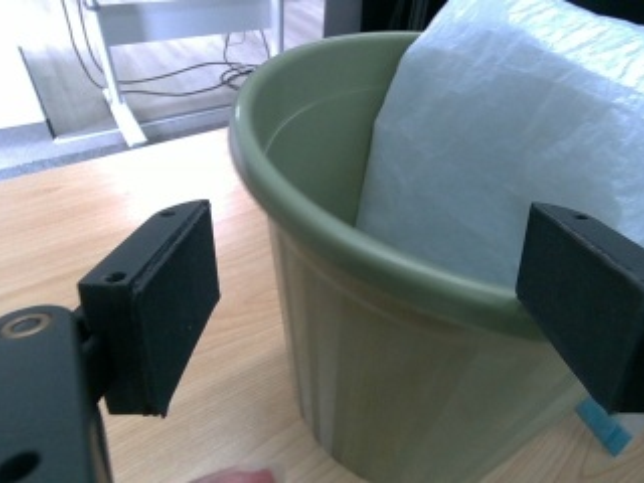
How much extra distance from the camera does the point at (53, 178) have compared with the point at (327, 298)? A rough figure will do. From the camera, the point at (53, 178) is more distant than the point at (327, 298) by 312 millimetres.
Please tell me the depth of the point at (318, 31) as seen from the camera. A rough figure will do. Relative to the camera, the point at (318, 31) sits at a depth of 2760 millimetres.
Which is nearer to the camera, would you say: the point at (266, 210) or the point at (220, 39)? Between the point at (266, 210) and the point at (220, 39), the one closer to the camera is the point at (266, 210).
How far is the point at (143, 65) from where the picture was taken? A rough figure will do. Seen from the camera, the point at (143, 65) lies at a depth of 2198 millimetres.
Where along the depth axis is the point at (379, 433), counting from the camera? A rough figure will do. Seen from the camera, the point at (379, 433) lies at a depth of 194 millimetres.
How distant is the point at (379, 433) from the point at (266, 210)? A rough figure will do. Measured point to point, the point at (266, 210) and the point at (379, 433) are 119 millimetres apart.
